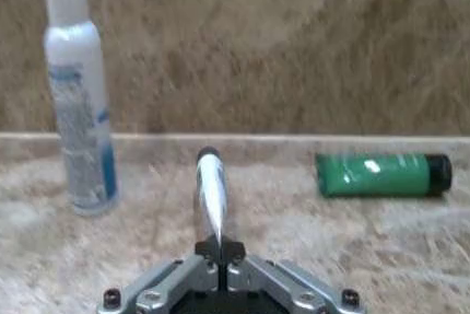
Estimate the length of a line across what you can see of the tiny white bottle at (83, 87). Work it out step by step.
Physical span ~ 3.7 cm
Edges: (52, 92), (105, 85)
Span in pixels = sqrt((105 - 52)**2 + (92 - 85)**2) = 53 px
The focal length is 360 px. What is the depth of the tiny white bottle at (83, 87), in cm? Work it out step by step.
Distance = focal length * physical span / span in pixels = 360 * 3.7 / 53 = 25.1 cm
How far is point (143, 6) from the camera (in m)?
0.35
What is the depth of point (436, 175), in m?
0.28
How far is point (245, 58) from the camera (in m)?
0.35
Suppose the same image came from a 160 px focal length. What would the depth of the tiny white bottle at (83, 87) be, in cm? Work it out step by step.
Distance = focal length * physical span / span in pixels = 160 * 3.7 / 53 = 11.2 cm
